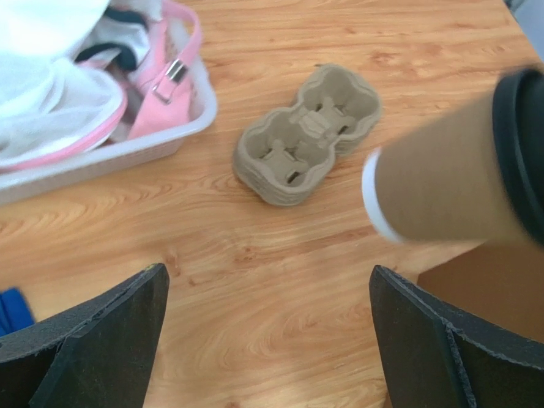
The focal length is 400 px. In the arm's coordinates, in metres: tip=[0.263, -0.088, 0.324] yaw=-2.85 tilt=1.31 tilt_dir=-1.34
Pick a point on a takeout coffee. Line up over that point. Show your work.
Takeout coffee: pixel (443, 183)
Going straight down, the gripper lands at: (207, 357)
Error right in the picture ≈ 0.087 m
Error up in the picture ≈ 0.053 m
Picture right, in the arm's axes = (cos(yaw), sin(yaw)) = (cos(-2.85), sin(-2.85)) = (-0.958, -0.287)
Picture up, in the arm's axes = (-sin(yaw), cos(yaw)) = (0.287, -0.958)
Move = error right × picture right + error up × picture up = 0.087 × (-0.958, -0.287) + 0.053 × (0.287, -0.958) = (-0.068, -0.076) m
Target = tip + move = (0.263, -0.088) + (-0.068, -0.076) = (0.195, -0.164) m
Distance to move = √((-0.068)² + (-0.076)²) = 0.102 m
Already lined up (within 0.02 m)? 0.102 ≥ 0.02, so no
